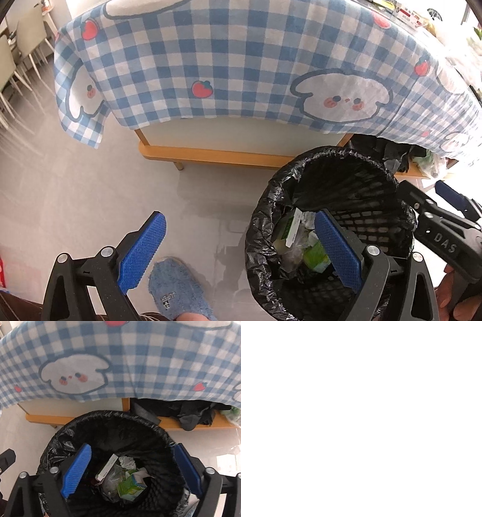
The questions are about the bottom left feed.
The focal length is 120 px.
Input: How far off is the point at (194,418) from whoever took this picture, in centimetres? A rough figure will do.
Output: about 29 cm
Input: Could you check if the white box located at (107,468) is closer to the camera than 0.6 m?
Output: yes
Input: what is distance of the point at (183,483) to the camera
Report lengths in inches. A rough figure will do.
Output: about 6 in
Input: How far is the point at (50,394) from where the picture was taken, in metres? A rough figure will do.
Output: about 0.21 m
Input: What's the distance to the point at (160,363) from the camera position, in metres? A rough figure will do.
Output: about 0.13 m
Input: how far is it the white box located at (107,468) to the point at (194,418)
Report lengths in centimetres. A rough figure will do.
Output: about 30 cm
